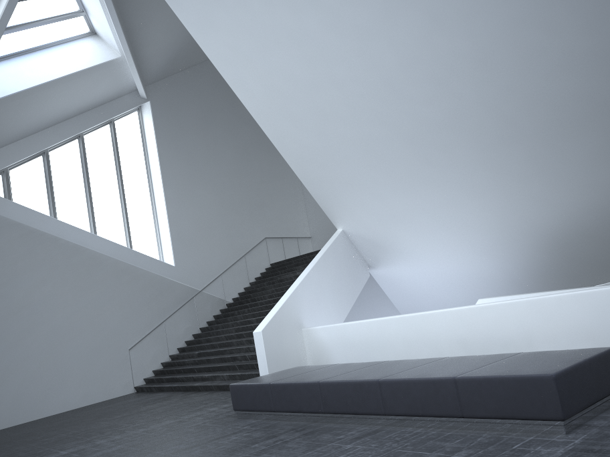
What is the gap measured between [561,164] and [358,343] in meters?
5.50

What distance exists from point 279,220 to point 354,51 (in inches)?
590

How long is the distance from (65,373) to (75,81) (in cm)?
799

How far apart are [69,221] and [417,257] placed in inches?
409

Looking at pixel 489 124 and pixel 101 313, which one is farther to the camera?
pixel 101 313

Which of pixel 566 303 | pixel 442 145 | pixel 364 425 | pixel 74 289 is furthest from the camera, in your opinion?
pixel 74 289

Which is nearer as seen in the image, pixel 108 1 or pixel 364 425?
pixel 364 425

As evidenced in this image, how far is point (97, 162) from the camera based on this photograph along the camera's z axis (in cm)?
1922

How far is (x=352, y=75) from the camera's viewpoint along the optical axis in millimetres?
11593

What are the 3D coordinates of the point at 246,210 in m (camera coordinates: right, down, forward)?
(-2.34, -0.74, 23.87)

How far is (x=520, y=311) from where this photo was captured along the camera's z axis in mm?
9844

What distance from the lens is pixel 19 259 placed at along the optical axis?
15.7m

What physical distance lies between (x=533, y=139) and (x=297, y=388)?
611 centimetres

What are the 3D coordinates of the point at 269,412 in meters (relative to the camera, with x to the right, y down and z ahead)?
(-0.54, 2.80, 9.02)

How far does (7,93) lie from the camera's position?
14499 mm

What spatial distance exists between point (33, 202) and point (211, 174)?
710 centimetres

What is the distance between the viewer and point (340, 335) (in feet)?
43.6

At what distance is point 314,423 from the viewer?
820 cm

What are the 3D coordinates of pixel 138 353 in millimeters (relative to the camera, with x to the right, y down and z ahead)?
(-5058, 3785, 18101)

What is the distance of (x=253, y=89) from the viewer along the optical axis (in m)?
13.8

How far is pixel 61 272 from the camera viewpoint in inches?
655

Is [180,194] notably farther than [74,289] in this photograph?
Yes

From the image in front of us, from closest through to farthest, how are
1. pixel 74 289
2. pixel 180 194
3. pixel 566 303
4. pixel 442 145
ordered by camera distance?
pixel 566 303 → pixel 442 145 → pixel 74 289 → pixel 180 194
